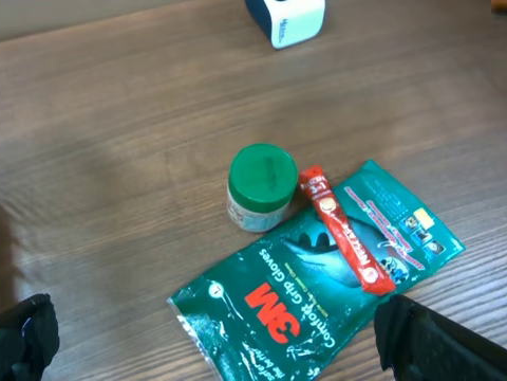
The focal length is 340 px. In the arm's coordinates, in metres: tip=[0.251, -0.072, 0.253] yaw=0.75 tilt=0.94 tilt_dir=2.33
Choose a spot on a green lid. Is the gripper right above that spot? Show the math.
Green lid: pixel (264, 173)
Where the gripper would land: (222, 352)
Offset right in the picture: about 0.039 m
Offset up in the picture: about 0.152 m
Picture right, in the arm's axes = (cos(yaw), sin(yaw)) = (cos(0.75), sin(0.75)) = (0.732, 0.682)
Picture up, in the arm's axes = (-sin(yaw), cos(yaw)) = (-0.682, 0.732)
Move = offset right * picture right + offset up * picture up = 0.039 * (0.732, 0.682) + 0.152 * (-0.682, 0.732) = (-0.075, 0.138) m
Goal = tip + move = (0.251, -0.072) + (-0.075, 0.138) = (0.176, 0.066) m
Distance to move = sqrt((-0.075)^2 + 0.138^2) = 0.157 m
Lined up (within 0.02 m)? 0.157 >= 0.02, so no
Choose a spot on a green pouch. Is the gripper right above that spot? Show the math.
Green pouch: pixel (276, 307)
Where the gripper would land: (222, 352)
Offset right in the picture: about 0.052 m
Offset up in the picture: about 0.041 m
Picture right, in the arm's axes = (cos(yaw), sin(yaw)) = (cos(0.75), sin(0.75)) = (0.732, 0.682)
Picture up, in the arm's axes = (-sin(yaw), cos(yaw)) = (-0.682, 0.732)
Move = offset right * picture right + offset up * picture up = 0.052 * (0.732, 0.682) + 0.041 * (-0.682, 0.732) = (0.010, 0.065) m
Goal = tip + move = (0.251, -0.072) + (0.010, 0.065) = (0.261, -0.007) m
Distance to move = sqrt(0.010^2 + 0.065^2) = 0.066 m
Lined up (within 0.02 m)? 0.066 >= 0.02, so no
